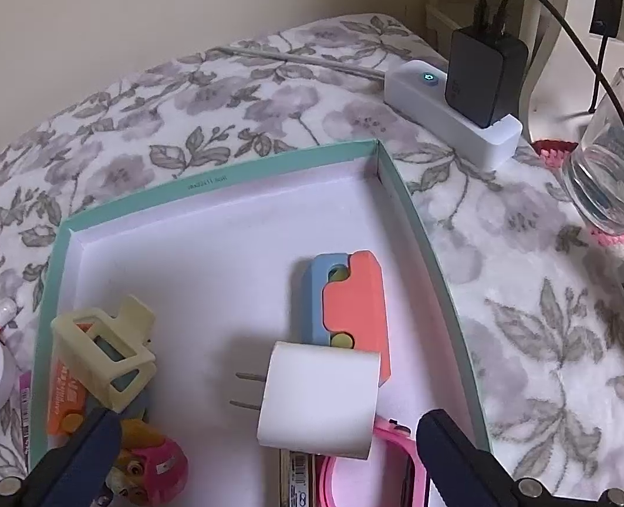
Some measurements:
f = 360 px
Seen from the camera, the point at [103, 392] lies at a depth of 13.8 cm.
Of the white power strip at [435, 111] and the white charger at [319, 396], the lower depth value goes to the white charger.
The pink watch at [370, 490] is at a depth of 14.0 cm.
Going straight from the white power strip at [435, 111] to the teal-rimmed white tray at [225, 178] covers 16.5 cm.
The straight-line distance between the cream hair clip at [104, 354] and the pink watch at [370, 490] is 14.0 cm.
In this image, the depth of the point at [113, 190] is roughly 26.9 cm.
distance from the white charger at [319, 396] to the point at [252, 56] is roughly 37.2 cm
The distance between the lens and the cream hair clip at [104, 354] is 14.0 cm.
